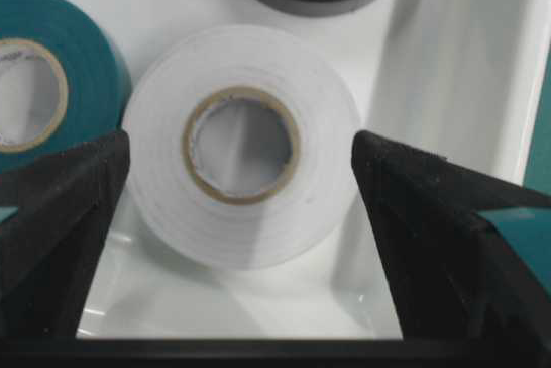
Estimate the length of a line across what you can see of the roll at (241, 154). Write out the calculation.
True size ≈ 7.5 cm
Endpoints: (241, 26), (241, 269)
Size in pixels = 269 - 26 = 243 px
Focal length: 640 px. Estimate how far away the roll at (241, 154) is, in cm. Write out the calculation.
Depth = focal length · true size / size in pixels = 640 · 7.5 / 243 = 19.8 cm
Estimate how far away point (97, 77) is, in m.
0.20
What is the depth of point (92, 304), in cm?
21.4
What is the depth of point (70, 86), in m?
0.20
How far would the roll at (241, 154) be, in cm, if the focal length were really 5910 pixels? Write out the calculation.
Depth = focal length · true size / size in pixels = 5910 · 7.5 / 243 = 182.4 cm
